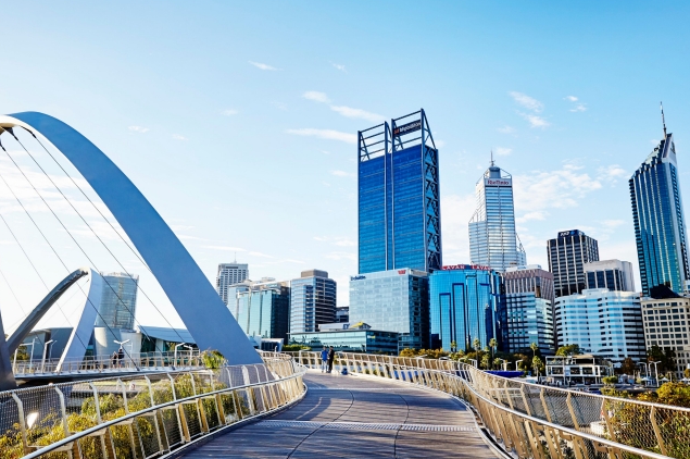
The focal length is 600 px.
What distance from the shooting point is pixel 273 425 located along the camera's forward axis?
486 inches

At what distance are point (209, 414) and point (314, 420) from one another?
3007 mm

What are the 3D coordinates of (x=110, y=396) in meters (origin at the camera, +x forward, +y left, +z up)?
(8.40, 3.35, -2.38)

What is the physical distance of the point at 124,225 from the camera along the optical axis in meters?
22.8

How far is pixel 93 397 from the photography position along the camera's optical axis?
765 centimetres

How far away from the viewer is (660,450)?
5.79 m

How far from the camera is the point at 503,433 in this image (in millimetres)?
9609

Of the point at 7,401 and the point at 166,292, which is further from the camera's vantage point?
the point at 166,292

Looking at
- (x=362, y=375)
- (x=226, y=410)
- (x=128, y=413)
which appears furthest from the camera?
(x=362, y=375)

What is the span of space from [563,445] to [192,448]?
5.64m

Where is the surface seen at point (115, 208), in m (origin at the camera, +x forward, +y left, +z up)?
(23.30, 9.07, 0.83)

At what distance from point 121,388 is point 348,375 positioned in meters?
25.5

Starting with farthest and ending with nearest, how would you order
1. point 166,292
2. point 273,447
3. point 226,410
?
point 166,292
point 226,410
point 273,447

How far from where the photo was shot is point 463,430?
12108mm

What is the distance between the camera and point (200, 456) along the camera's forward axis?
882 cm

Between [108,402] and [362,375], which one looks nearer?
[108,402]

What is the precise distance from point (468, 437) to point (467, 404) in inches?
274

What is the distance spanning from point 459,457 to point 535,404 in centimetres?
159

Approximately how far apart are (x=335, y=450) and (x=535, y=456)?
3073mm

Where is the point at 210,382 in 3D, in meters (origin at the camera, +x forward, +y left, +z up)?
(11.62, 2.65, -3.00)

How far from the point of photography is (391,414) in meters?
14.8

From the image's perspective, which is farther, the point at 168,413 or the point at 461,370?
the point at 461,370

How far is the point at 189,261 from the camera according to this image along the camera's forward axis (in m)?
22.8
